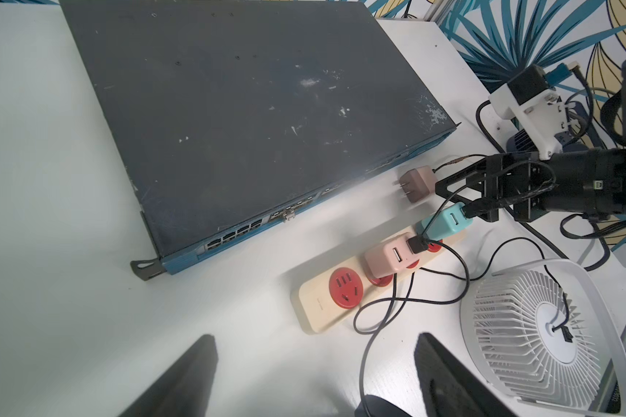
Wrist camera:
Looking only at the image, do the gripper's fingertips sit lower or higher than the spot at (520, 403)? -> higher
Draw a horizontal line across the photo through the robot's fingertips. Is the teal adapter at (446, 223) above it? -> yes
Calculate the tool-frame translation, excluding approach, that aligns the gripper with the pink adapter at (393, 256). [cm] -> 7.8 to the right, 6.5 down
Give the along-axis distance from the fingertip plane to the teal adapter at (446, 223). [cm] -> 16.3
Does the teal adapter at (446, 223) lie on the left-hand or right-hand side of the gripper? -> right
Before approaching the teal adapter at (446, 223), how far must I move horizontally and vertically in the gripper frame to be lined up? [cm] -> 14.1 to the right, 4.7 down
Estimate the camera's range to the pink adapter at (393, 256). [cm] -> 24.3
